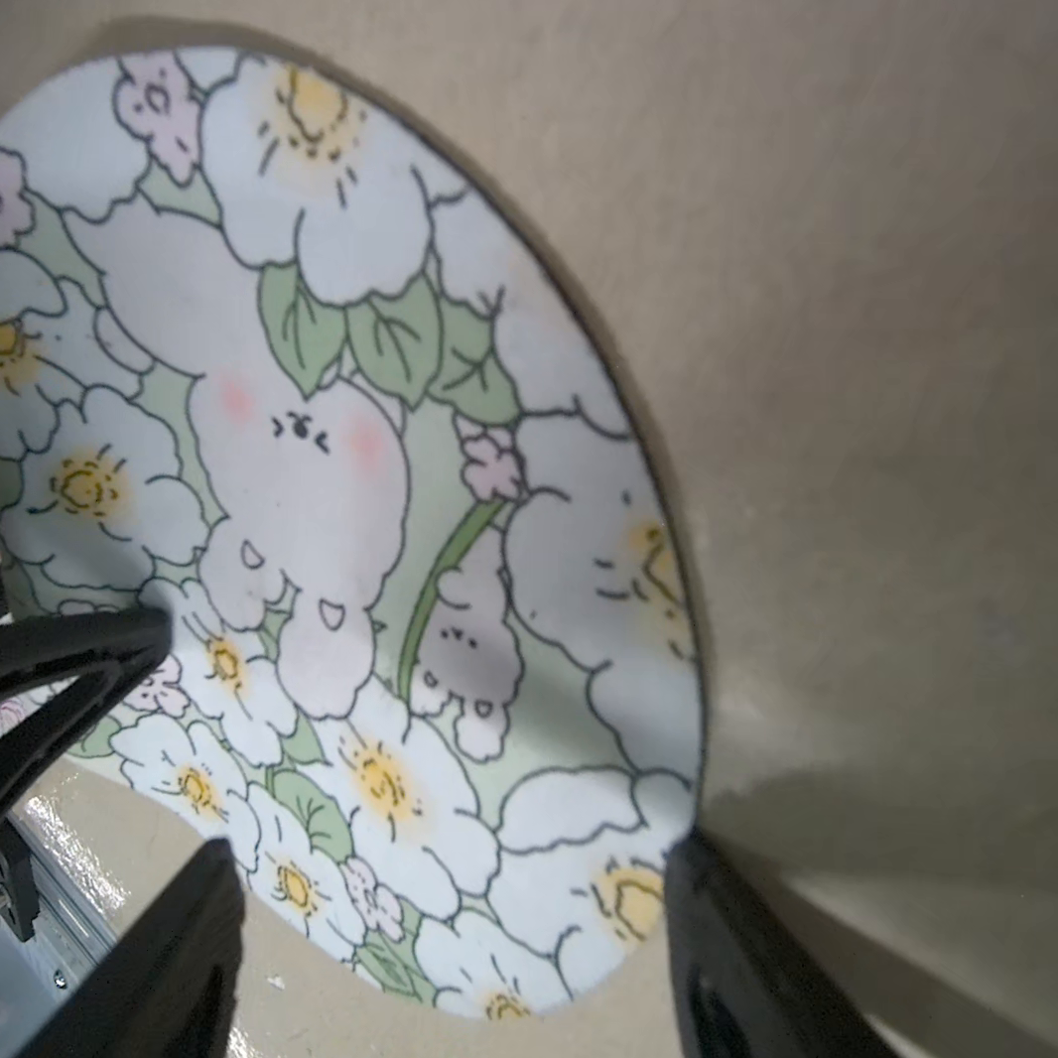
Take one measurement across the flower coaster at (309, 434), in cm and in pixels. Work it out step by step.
Real span ≈ 17.4 cm
Edges: (122, 56), (538, 1012)
Apparent span = √((538 − 122)² + (1012 − 56)²) = 1043 px
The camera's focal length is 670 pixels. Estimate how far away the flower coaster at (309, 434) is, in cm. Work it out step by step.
Depth = focal length × real span ÷ apparent span = 670 × 17.4 ÷ 1043 = 11.2 cm
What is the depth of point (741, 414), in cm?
7.5
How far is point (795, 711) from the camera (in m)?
0.081
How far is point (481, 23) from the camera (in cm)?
7.7
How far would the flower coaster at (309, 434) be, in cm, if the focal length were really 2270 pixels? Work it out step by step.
Depth = focal length × real span ÷ apparent span = 2270 × 17.4 ÷ 1043 = 37.9 cm
